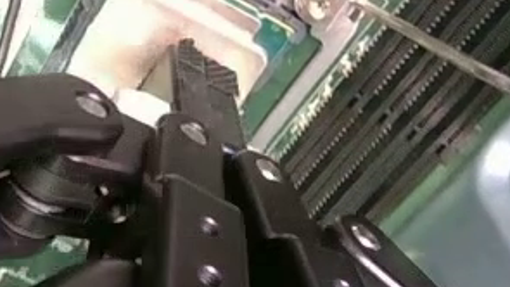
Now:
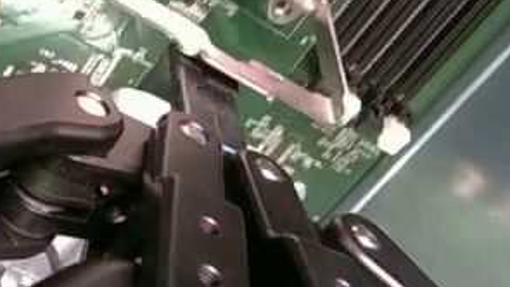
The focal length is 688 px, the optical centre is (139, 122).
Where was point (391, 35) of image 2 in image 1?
hidden
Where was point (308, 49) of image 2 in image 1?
hidden
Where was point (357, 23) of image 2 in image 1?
hidden
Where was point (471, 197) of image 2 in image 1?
out of view
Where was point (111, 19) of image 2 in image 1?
out of view
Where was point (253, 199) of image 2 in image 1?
on the gripper
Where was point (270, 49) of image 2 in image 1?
hidden
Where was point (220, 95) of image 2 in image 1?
on the gripper
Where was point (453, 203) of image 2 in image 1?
out of view
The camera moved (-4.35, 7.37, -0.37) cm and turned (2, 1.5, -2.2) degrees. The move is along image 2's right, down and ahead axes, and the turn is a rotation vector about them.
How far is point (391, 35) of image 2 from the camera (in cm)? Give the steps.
Match in image 1: hidden, so can't triangulate
Depth ≈ 20.8 cm
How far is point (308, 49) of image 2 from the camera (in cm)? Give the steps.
Match in image 1: hidden, so can't triangulate
Depth ≈ 21.5 cm
